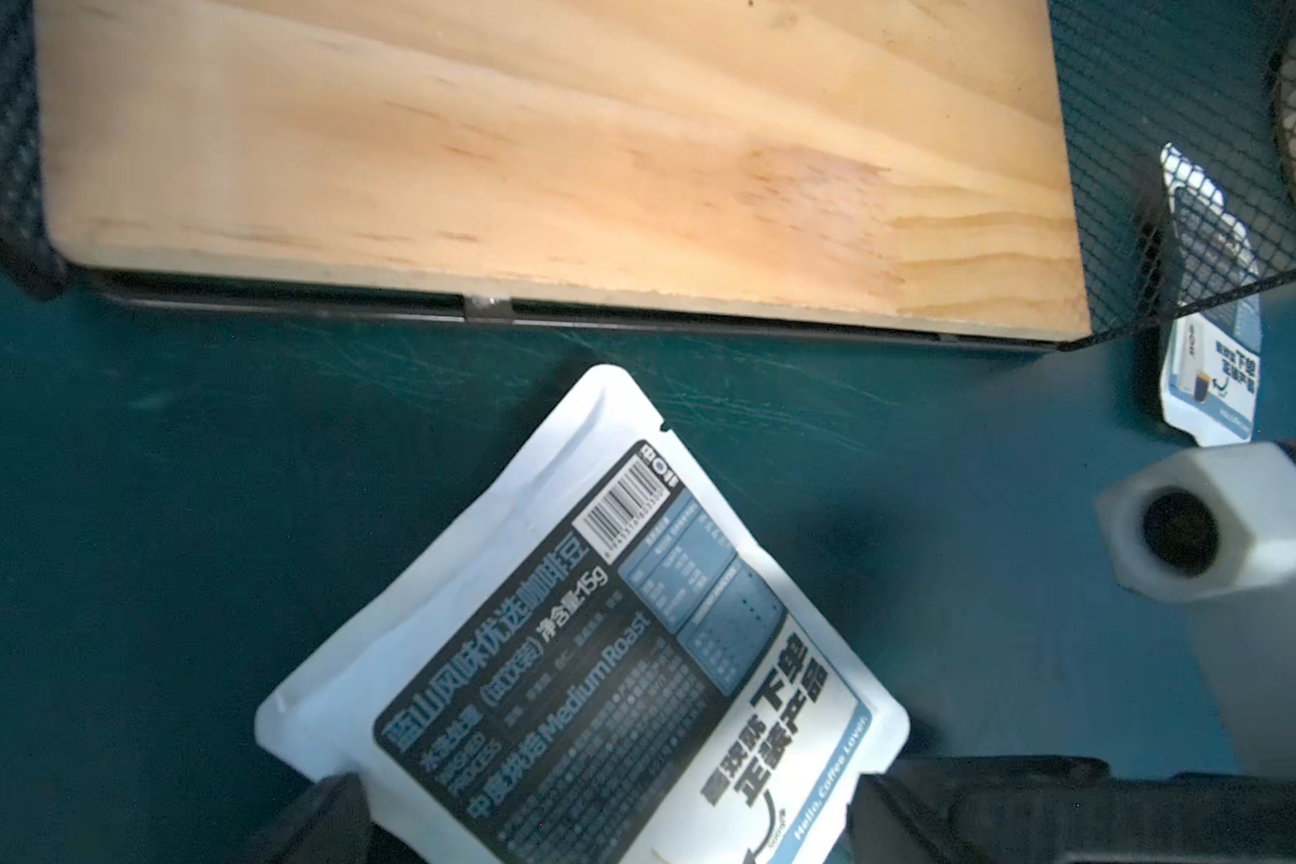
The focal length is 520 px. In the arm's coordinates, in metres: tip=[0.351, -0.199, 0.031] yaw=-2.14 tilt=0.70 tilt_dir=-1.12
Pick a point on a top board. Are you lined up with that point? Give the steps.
Top board: at (799, 155)
Spot straight below the gripper: (590, 757)
Error right in the picture ≈ 0.056 m
Error up in the picture ≈ 0.134 m
Picture right, in the arm's axes = (cos(yaw), sin(yaw)) = (cos(-2.14), sin(-2.14)) = (-0.539, -0.842)
Picture up, in the arm's axes = (-sin(yaw), cos(yaw)) = (0.842, -0.539)
Move = error right × picture right + error up × picture up = 0.056 × (-0.539, -0.842) + 0.134 × (0.842, -0.539) = (0.083, -0.119) m
Goal = tip + move = (0.351, -0.199) + (0.083, -0.119) = (0.434, -0.318) m
Distance to move = √(0.083² + (-0.119)²) = 0.145 m
Lined up (within 0.02 m)? 0.145 ≥ 0.02, so no
